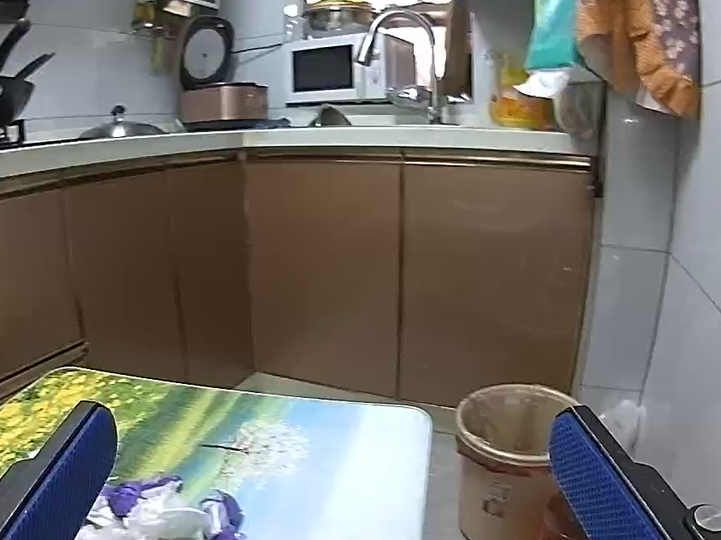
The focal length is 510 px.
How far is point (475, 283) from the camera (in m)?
1.18
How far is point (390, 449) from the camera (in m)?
0.54
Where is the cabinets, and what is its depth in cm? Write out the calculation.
Pixel: (321, 275)
Endpoints: (320, 382), (322, 164)
Apparent size = sqrt((322 - 320)^2 + (382 - 164)^2) = 218 px
Real size ≈ 60.9 cm
Distance = focal length * real size / apparent size = 510 * 60.9 / 218 = 142.5 cm
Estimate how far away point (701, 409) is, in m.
0.53
